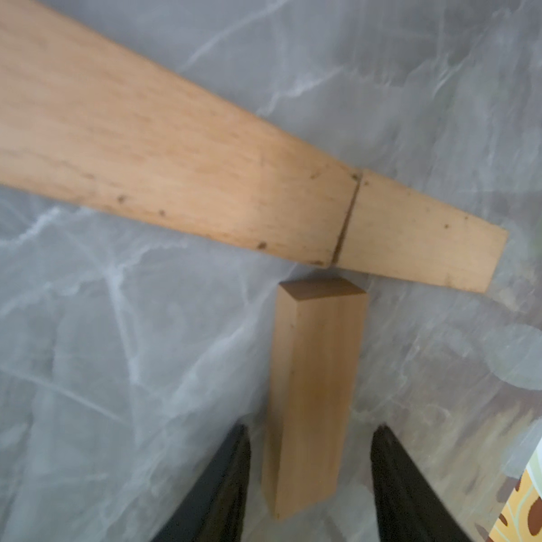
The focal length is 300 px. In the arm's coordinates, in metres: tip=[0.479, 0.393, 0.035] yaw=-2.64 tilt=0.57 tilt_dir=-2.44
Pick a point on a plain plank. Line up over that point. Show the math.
Plain plank: at (321, 309)
Where the gripper would land: (308, 440)
Offset right in the image ≈ 0.004 m
Offset up in the image ≈ 0.042 m
Image right, in the arm's axes = (cos(yaw), sin(yaw)) = (cos(-2.64), sin(-2.64)) = (-0.877, -0.481)
Image up, in the arm's axes = (-sin(yaw), cos(yaw)) = (0.481, -0.877)
Move = offset right × image right + offset up × image up = 0.004 × (-0.877, -0.481) + 0.042 × (0.481, -0.877) = (0.017, -0.039) m
Target = tip + move = (0.479, 0.393) + (0.017, -0.039) = (0.496, 0.354) m
Length of the move = √(0.017² + (-0.039)²) = 0.043 m
Lined up to begin with (within 0.02 m)? 0.043 ≥ 0.02, so no
